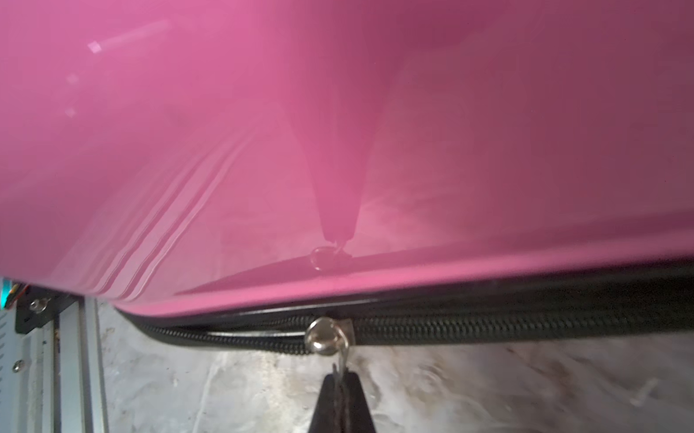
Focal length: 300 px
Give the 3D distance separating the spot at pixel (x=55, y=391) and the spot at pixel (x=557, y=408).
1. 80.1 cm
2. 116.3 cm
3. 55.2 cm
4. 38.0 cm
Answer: 4
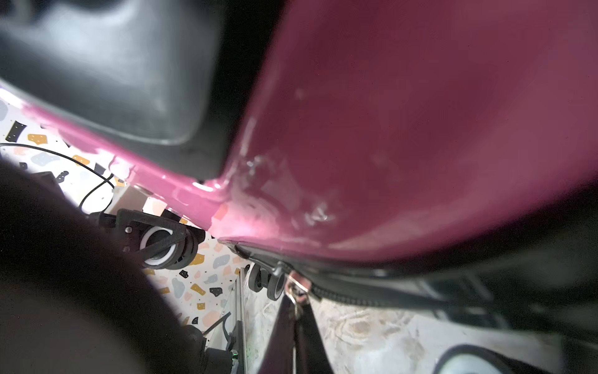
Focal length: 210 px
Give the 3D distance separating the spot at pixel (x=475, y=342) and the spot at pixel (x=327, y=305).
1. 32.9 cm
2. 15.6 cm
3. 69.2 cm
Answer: 2
